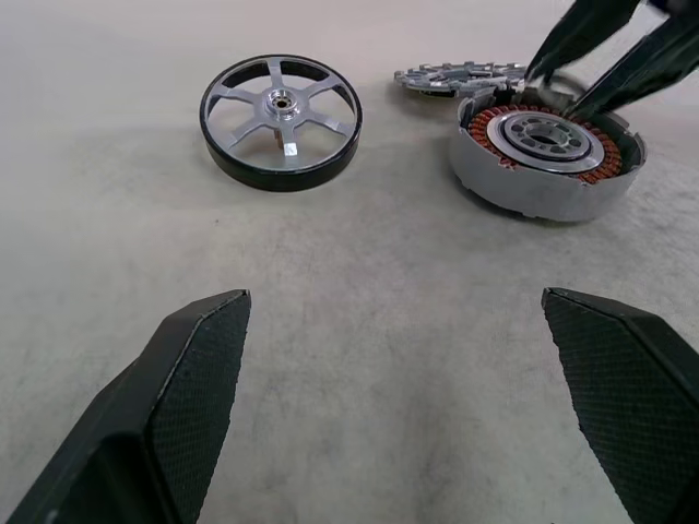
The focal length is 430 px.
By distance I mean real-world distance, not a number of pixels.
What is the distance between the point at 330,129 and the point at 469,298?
10.3 centimetres

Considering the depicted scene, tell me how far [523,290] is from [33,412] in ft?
0.55

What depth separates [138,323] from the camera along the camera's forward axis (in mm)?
145

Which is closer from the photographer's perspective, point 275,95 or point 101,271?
point 101,271

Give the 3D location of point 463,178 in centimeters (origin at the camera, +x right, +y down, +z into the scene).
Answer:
(5.3, -4.0, 20.2)

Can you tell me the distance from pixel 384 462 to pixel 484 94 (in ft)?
0.61

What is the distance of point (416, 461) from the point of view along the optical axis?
0.12 metres

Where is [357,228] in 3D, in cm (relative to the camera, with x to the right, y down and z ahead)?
(0.3, -1.5, 18.3)

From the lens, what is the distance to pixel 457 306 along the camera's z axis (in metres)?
0.16

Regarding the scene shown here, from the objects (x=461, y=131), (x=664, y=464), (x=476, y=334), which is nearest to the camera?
(x=664, y=464)

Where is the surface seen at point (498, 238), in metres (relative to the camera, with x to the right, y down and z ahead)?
(0.063, -0.011, 0.186)

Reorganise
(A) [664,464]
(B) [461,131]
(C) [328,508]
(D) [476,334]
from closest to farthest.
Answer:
(A) [664,464] → (C) [328,508] → (D) [476,334] → (B) [461,131]

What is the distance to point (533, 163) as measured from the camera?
19.1 cm

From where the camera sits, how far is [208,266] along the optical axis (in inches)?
6.46

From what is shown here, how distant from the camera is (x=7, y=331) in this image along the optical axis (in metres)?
0.14

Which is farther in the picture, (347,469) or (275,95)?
(275,95)

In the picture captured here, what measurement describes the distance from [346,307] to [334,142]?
0.10 metres

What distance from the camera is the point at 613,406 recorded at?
0.246 feet

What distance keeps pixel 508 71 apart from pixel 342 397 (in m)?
0.22

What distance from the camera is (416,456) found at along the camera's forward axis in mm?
123

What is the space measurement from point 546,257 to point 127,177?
0.19 metres

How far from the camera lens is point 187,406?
2.59 inches

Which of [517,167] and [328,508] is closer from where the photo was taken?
[328,508]
